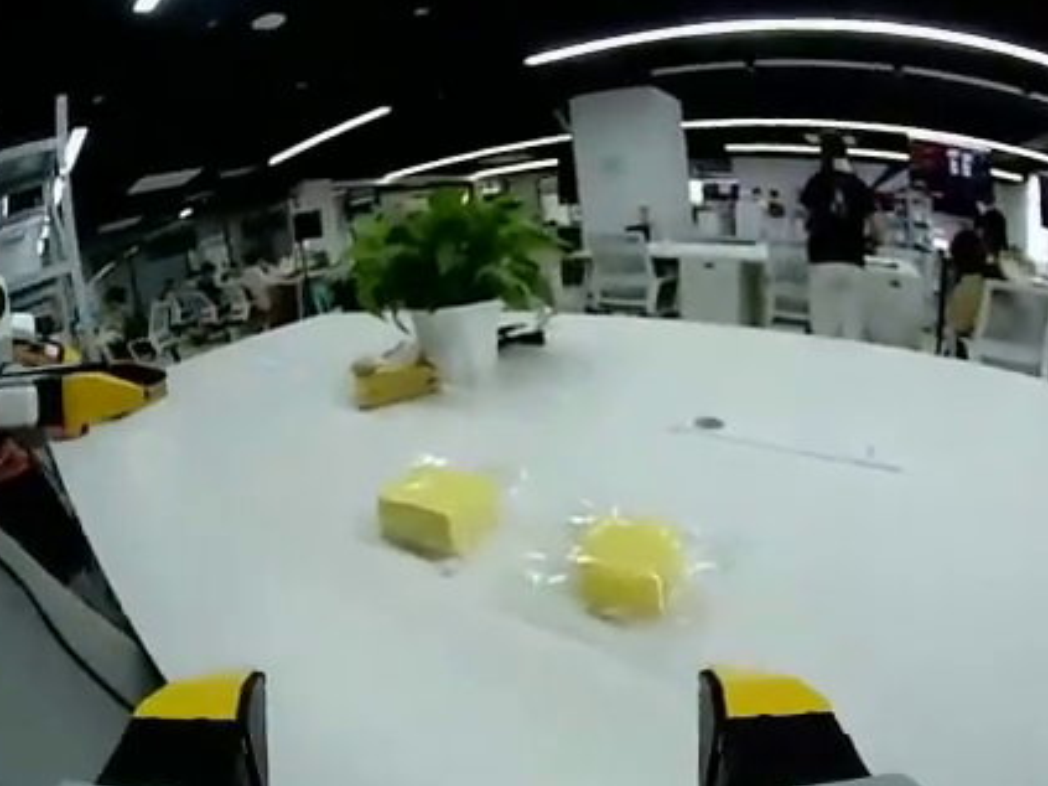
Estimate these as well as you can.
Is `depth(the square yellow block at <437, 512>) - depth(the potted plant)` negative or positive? Negative
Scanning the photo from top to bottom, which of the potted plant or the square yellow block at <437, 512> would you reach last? The square yellow block
